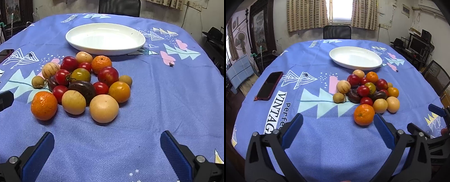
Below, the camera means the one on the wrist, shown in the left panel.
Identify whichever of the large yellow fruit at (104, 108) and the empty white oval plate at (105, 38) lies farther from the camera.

the empty white oval plate

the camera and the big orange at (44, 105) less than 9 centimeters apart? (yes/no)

no

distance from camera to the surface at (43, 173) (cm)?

12.3 centimeters

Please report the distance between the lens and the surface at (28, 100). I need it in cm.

21.0 centimeters

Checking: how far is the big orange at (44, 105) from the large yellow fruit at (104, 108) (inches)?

3.5 inches

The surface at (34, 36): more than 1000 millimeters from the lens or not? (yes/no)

no

